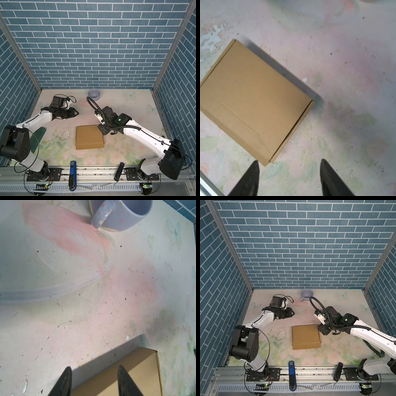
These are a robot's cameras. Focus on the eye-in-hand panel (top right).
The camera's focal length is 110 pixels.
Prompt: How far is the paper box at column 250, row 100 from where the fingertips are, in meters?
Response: 0.152 m

